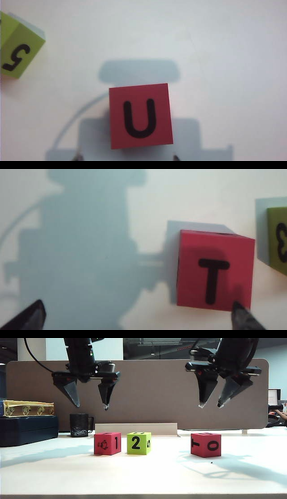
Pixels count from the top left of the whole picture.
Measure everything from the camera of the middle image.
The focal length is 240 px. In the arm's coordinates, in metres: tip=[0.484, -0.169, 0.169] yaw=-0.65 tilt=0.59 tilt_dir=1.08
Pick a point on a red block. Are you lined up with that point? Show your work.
Red block: pixel (215, 272)
Going straight down, the gripper lands at: (163, 267)
Error right in the picture: about 0.039 m
Error up in the picture: about 0.006 m (measured parallel to the ground, though from here the point appears below the landing spot)
Picture right, in the arm's axes = (cos(yaw), sin(yaw)) = (cos(-0.65), sin(-0.65)) = (0.796, -0.605)
Picture up, in the arm's axes = (-sin(yaw), cos(yaw)) = (0.605, 0.796)
Move = error right * picture right + error up * picture up = 0.039 * (0.796, -0.605) + 0.006 * (0.605, 0.796) = (0.035, -0.019) m
Target = tip + move = (0.484, -0.169) + (0.035, -0.019) = (0.519, -0.188) m
Distance to move = sqrt(0.035^2 + (-0.019)^2) = 0.040 m
Lined up (within 0.02 m)? 0.040 >= 0.02, so no
